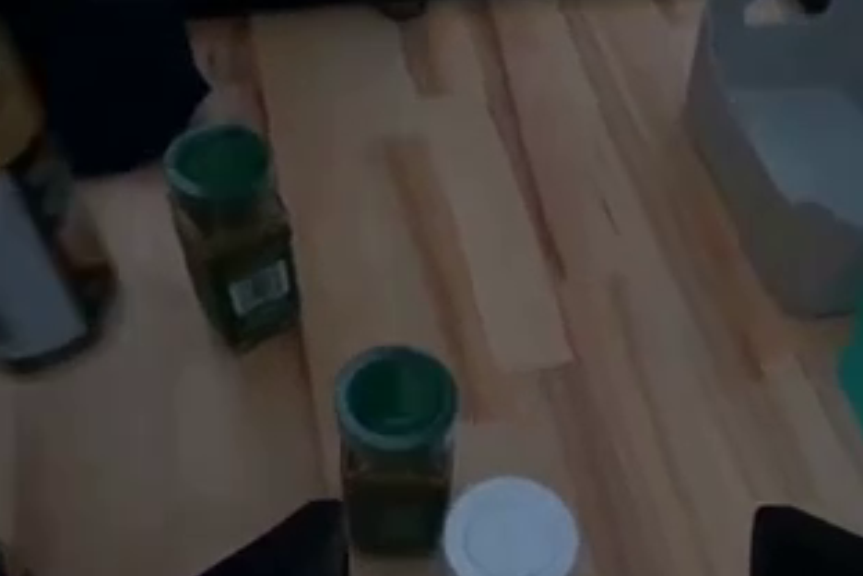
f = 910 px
If the photo were a map with north at the top, would the green-topped jar at pixel 396,397 be north of the white-topped spice jar at pixel 513,527?
Options: no | yes
Answer:
yes
Moving your eyes upward from the bottom of the picture, which do you hit first: the green-topped jar at pixel 396,397 or the white-topped spice jar at pixel 513,527?
Options: the white-topped spice jar | the green-topped jar
Answer:
the white-topped spice jar
